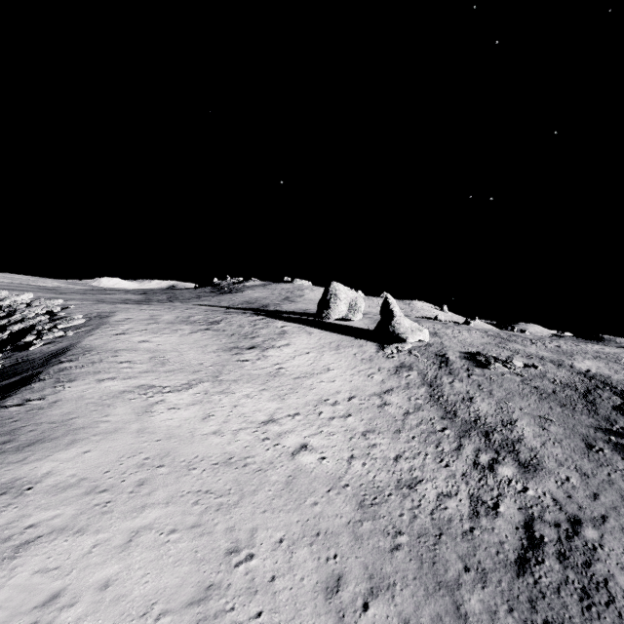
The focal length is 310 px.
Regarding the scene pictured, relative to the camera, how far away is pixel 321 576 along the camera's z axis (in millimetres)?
10594

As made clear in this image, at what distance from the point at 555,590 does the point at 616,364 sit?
125ft

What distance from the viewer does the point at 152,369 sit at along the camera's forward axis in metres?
23.1

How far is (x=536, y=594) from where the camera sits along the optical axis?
1116 centimetres

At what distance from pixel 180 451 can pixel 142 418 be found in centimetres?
346

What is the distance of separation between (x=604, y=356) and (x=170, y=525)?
52771mm

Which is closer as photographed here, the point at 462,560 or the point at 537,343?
the point at 462,560

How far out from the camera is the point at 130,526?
10.8 meters

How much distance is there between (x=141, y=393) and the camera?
1956 centimetres

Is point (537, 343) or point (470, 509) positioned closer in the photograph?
point (470, 509)

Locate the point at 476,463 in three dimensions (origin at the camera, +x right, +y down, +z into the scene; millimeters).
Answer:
(10005, 9233, 19000)

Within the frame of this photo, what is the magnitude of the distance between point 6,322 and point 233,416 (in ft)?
102

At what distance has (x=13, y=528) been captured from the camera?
9.65m

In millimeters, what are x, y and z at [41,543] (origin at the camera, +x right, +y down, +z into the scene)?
(-8184, 7004, 9438)

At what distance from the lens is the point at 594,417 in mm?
24578

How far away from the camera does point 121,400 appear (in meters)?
18.3

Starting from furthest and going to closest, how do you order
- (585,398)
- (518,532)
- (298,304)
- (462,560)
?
(298,304) → (585,398) → (518,532) → (462,560)

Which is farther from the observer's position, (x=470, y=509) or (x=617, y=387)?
(x=617, y=387)

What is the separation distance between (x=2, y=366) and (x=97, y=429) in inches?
577

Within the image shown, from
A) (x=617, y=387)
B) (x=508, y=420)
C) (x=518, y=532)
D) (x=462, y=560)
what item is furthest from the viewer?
(x=617, y=387)

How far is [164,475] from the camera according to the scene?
1350cm

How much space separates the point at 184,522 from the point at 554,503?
17918 mm

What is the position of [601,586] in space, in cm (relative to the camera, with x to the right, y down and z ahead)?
(1085, 1030, 1171)
